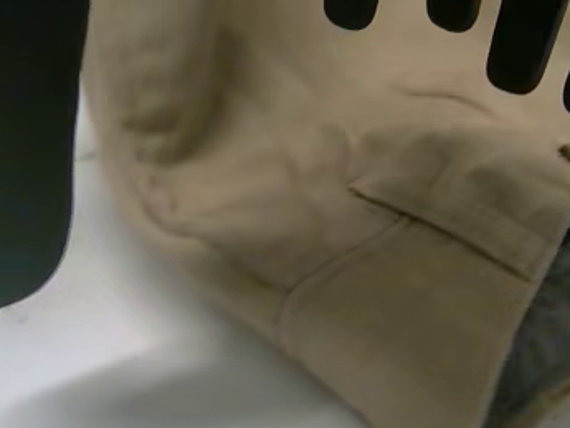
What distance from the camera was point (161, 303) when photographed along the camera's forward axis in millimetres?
334

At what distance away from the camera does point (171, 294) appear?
336mm

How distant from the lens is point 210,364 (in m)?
0.304

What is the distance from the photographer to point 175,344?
313 millimetres

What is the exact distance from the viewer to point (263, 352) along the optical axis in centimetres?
30.8

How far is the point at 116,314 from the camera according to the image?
12.94 inches

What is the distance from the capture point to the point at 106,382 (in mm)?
298

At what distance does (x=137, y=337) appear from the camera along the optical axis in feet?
1.040
